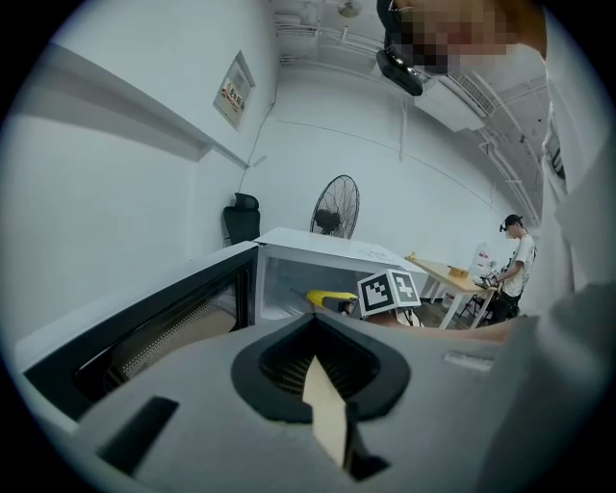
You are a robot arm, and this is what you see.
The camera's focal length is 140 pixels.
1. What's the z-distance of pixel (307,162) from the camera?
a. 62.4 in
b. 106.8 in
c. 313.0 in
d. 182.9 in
a
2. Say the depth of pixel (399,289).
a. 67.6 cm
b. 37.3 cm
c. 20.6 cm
c
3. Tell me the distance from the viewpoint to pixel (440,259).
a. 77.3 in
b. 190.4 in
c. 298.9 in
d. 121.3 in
a
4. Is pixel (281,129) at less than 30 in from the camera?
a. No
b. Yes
a
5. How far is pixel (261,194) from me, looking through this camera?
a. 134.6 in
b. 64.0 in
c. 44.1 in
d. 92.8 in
b
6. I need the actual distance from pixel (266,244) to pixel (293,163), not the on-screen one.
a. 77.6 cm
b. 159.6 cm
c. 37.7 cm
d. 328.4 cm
b
